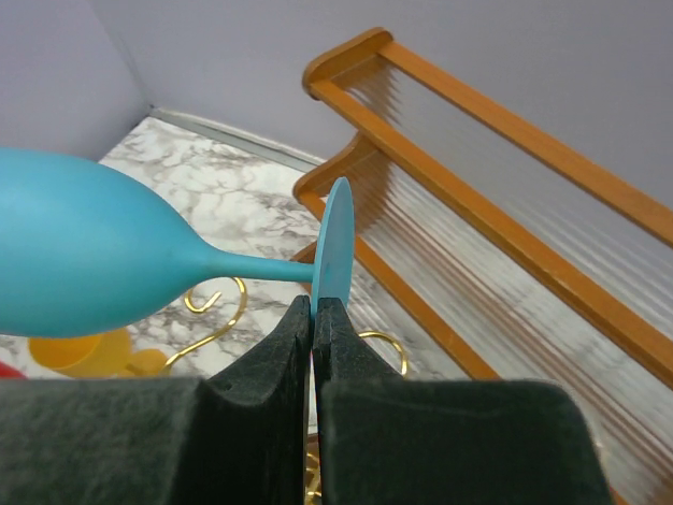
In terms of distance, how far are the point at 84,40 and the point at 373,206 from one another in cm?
61.1

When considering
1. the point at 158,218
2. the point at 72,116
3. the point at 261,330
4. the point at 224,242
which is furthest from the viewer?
the point at 72,116

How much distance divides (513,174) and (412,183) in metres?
0.170

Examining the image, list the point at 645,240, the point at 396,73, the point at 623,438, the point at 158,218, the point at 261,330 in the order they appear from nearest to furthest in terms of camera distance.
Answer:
the point at 158,218 → the point at 645,240 → the point at 396,73 → the point at 623,438 → the point at 261,330

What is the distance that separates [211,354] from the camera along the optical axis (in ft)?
1.907

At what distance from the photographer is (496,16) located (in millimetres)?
428

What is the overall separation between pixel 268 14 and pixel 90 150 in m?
0.495

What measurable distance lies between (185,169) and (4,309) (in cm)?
67.2

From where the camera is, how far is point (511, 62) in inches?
17.94

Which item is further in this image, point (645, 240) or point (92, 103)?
point (92, 103)

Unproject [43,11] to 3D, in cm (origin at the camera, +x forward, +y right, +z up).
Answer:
(68.1, -47.7, 39.3)

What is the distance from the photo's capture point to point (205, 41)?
682mm

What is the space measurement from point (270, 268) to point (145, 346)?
1.690ft

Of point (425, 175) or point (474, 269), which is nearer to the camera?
point (425, 175)

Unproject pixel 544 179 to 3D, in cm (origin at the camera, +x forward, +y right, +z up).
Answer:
(34.2, 16.9, 5.9)

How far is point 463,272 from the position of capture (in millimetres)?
599

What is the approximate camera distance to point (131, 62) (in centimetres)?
83.1

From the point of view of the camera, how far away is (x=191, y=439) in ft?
0.103

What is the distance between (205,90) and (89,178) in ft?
2.275

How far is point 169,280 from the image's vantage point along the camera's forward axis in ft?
0.534

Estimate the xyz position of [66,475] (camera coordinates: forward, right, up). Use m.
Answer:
(0.030, -0.019, -0.016)

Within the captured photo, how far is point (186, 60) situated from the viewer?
74.5 cm

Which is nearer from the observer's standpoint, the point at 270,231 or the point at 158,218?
the point at 158,218
